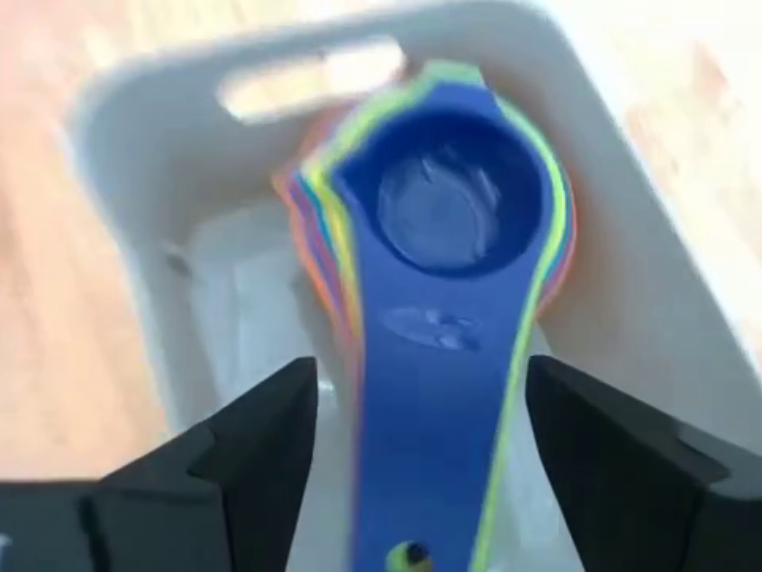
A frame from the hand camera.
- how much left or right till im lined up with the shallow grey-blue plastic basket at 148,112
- Probably 68 mm to the left.
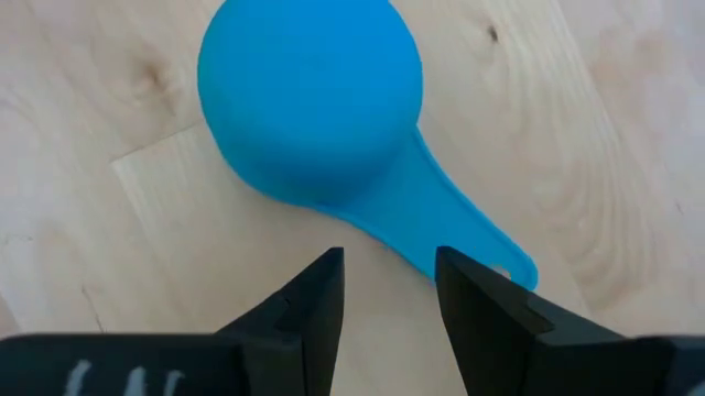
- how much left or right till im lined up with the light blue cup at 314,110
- Probably 20 mm to the left.
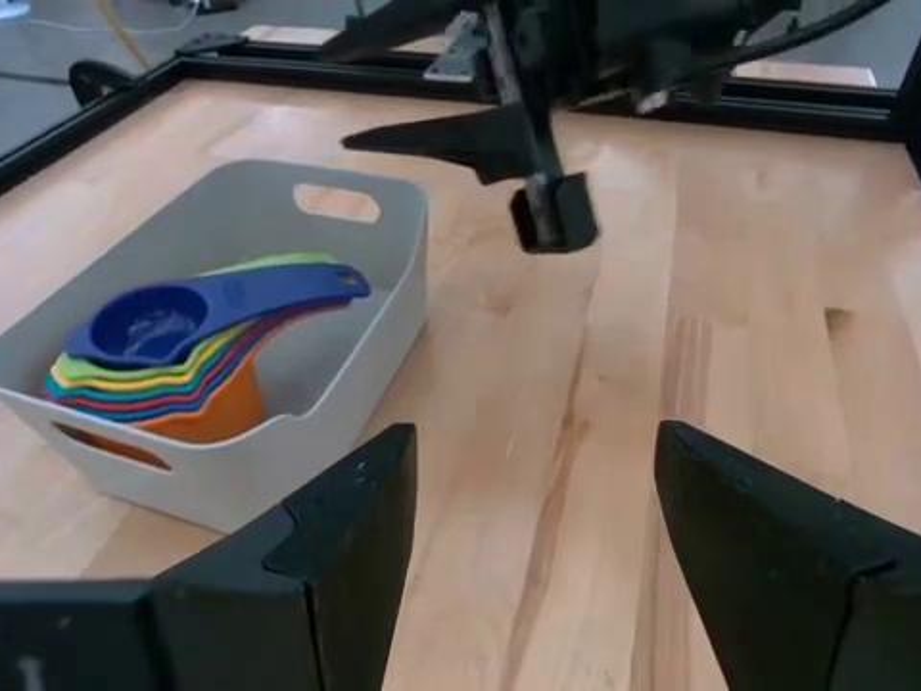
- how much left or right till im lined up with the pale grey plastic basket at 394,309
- Probably 55 mm to the left.
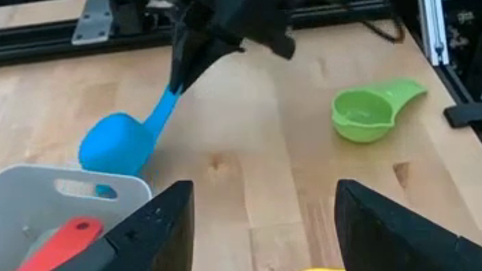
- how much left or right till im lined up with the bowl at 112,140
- Probably 109 mm to the left.
